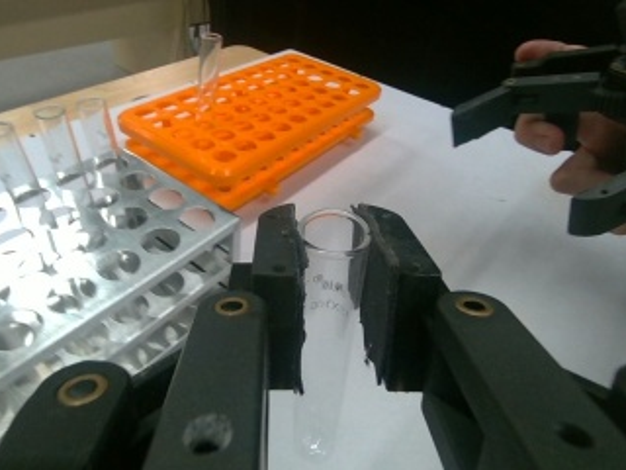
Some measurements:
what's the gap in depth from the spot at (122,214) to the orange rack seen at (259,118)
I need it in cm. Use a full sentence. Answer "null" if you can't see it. The orange rack seen at (259,118) sits deeper in the scene than the spot at (122,214), by 15.6 cm.
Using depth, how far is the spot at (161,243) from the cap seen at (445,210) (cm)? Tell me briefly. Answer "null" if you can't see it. null
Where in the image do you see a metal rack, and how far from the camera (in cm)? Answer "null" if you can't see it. (16,294), 16.3 cm
